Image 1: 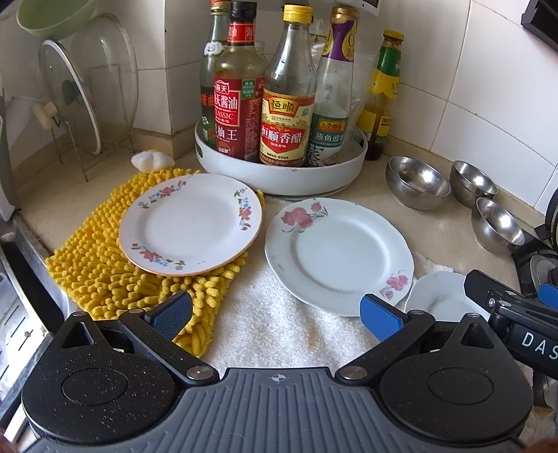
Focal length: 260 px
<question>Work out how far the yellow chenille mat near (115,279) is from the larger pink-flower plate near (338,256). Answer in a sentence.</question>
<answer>The distance of the yellow chenille mat near (115,279) from the larger pink-flower plate near (338,256) is about 24.4 centimetres.</answer>
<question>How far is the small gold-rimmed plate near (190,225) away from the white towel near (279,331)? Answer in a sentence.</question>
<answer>The real-world distance between the small gold-rimmed plate near (190,225) and the white towel near (279,331) is approximately 15.9 centimetres.</answer>
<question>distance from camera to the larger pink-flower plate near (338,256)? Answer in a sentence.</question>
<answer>From the lens, the larger pink-flower plate near (338,256) is about 28.9 centimetres away.</answer>
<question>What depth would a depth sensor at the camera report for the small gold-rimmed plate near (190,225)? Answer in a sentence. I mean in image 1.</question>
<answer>The camera is separated from the small gold-rimmed plate near (190,225) by 29.2 centimetres.</answer>
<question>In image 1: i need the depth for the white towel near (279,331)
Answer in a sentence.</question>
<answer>The camera is separated from the white towel near (279,331) by 22.1 centimetres.</answer>
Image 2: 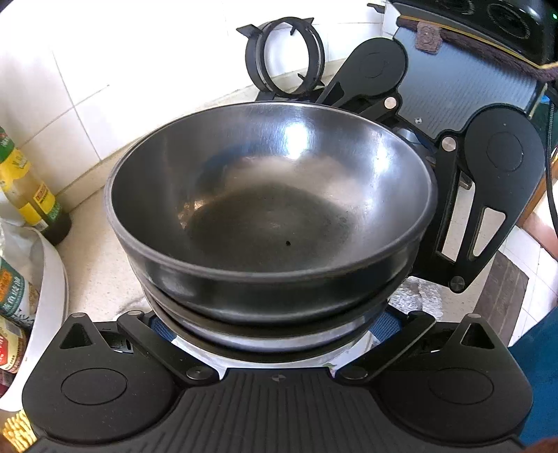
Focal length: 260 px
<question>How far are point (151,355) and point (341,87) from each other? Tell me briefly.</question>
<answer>distance from point (151,355) to point (341,87) is roughly 15.8 centimetres</answer>
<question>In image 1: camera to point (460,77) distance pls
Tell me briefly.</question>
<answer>Looking through the camera, point (460,77) is about 34.5 centimetres away.</answer>
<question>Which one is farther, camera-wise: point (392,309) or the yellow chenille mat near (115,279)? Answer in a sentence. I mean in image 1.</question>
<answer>Of the pair point (392,309) and the yellow chenille mat near (115,279), the one farther out is the yellow chenille mat near (115,279).</answer>
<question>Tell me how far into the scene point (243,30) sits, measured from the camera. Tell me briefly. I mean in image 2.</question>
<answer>Measured from the camera, point (243,30) is 38.0 centimetres away.</answer>
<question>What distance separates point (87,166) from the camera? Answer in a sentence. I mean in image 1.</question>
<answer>Seen from the camera, point (87,166) lies at a depth of 37.9 centimetres.</answer>
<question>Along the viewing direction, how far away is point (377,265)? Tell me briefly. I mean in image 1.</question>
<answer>Point (377,265) has a depth from the camera of 28.2 centimetres.</answer>
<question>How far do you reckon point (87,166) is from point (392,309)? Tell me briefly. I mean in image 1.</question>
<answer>As the crow flies, point (87,166) to point (392,309) is 51.8 centimetres.</answer>
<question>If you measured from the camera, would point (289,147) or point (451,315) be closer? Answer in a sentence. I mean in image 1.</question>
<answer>Between point (451,315) and point (289,147), the nearer to the camera turns out to be point (451,315).</answer>
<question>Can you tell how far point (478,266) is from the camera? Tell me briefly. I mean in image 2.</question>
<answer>Point (478,266) appears at a camera distance of 8.4 centimetres.</answer>
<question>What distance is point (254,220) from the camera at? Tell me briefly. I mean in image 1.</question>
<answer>Along the camera's viewing axis, point (254,220) is 29.0 centimetres out.</answer>
